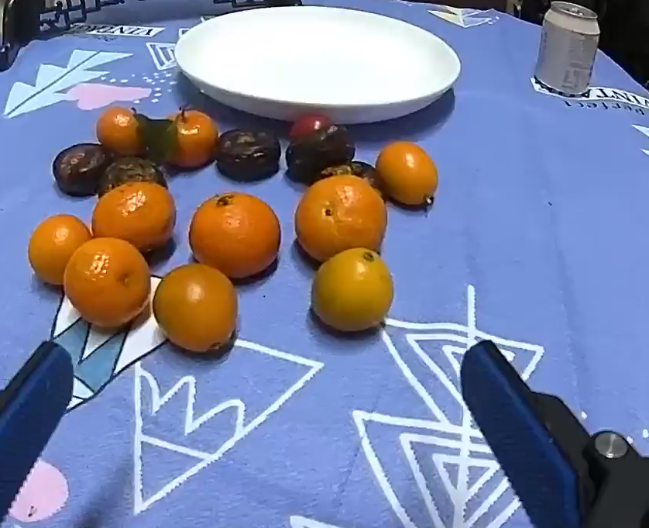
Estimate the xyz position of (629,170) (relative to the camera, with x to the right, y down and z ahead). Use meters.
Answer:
(0.253, -0.067, 0.327)

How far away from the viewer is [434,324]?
0.731ft

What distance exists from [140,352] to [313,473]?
0.304ft

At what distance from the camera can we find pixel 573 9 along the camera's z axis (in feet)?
1.297

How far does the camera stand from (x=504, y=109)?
0.395 meters

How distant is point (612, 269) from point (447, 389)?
14.1 centimetres

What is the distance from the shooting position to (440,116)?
0.376 metres

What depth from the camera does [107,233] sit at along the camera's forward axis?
0.213 meters

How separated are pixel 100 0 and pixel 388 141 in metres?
0.433

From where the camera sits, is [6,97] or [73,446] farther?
[6,97]

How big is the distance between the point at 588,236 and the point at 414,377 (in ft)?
0.524

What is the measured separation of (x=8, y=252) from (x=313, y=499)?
214mm

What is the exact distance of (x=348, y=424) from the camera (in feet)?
0.603

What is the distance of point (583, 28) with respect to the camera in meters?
0.385

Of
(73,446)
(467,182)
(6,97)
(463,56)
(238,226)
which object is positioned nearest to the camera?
(73,446)

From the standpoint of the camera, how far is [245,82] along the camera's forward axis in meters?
0.388

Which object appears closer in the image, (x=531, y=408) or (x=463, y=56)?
(x=531, y=408)

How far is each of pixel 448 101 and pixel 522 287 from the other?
0.720 ft

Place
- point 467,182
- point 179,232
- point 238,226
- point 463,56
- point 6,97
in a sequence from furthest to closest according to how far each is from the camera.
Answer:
point 463,56
point 6,97
point 467,182
point 179,232
point 238,226

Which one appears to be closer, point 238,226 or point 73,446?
point 73,446

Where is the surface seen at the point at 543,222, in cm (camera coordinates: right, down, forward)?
(14.0, -2.2, 28.0)

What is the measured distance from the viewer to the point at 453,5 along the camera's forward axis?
3.531 ft

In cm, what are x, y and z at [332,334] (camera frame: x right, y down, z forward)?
(0.4, 3.2, 21.8)
